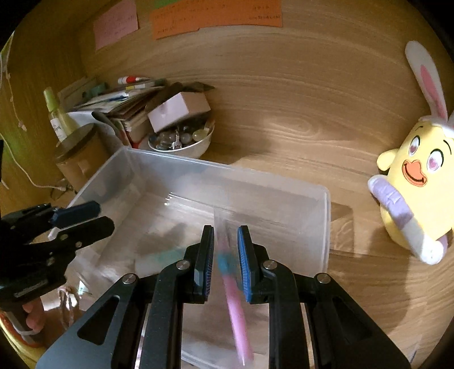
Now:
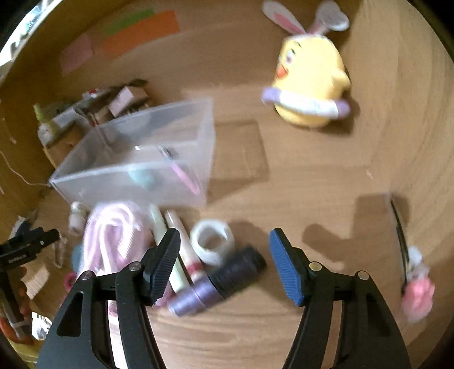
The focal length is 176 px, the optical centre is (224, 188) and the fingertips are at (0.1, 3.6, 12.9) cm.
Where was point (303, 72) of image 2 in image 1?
[439, 194]
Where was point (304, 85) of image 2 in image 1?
[432, 212]
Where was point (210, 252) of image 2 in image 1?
out of view
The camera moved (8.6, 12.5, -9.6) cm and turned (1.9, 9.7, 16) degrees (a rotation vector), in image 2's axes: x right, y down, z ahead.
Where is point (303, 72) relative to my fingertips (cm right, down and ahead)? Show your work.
Same point in image 1: (439, 194)
Lens distortion: too large to triangulate
Depth by eye ≈ 20.3 cm
Right of the camera ≈ 12.1 cm
Down from the camera ≈ -17.7 cm
From the fingertips = (right, down, depth) − fingertips = (12.1, -17.7, 20.3) − (0.1, 3.6, 12.9) = (12.0, -21.3, 7.4) cm
If I closed now, would that point be between the fingertips? no
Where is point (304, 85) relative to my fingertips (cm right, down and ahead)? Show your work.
Same point in image 1: (432, 212)
Lens distortion: too large to triangulate
Depth by eye ≈ 21.1 cm
Right of the camera ≈ 12.1 cm
Down from the camera ≈ -15.6 cm
From the fingertips = (right, down, depth) − fingertips = (12.1, -15.6, 21.1) − (0.1, 3.6, 12.9) = (12.0, -19.2, 8.2) cm
If I closed now, would that point be between the fingertips? no
